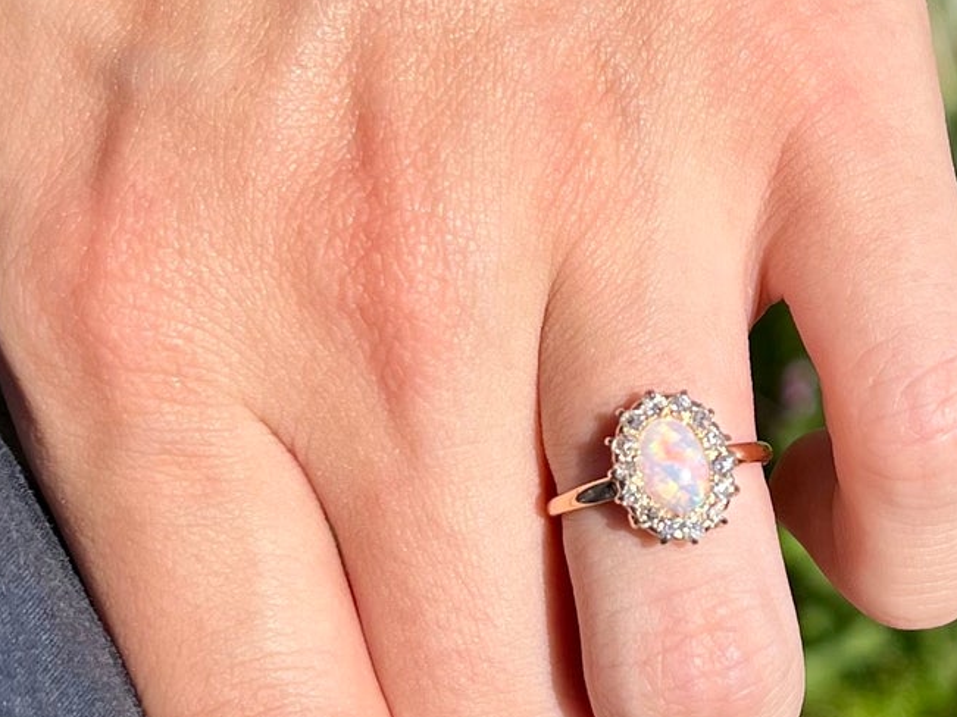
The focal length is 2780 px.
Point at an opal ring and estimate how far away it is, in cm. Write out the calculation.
Position in the image: (668, 469)
Edges: (544, 504), (769, 445)
Size in pixels = √((769 − 544)² + (504 − 445)²) = 233 px
True size ≈ 1.9 cm
Distance from the camera = focal length × true size ÷ size in pixels = 2780 × 1.9 ÷ 233 = 22.7 cm
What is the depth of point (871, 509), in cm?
24.3
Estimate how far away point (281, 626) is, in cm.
23.8
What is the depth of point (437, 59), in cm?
24.1
